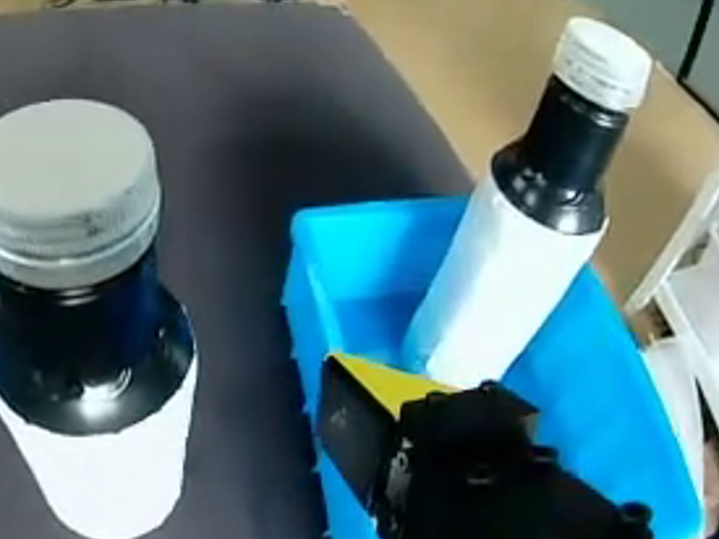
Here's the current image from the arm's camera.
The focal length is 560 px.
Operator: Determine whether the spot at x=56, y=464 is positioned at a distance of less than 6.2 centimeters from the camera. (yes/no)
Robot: No
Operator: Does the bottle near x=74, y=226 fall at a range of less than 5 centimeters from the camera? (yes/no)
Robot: No
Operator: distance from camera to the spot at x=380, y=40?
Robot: 230.2 centimeters
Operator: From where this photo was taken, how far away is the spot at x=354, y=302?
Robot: 34.1 centimeters
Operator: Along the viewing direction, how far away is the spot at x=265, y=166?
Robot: 41.1 centimeters
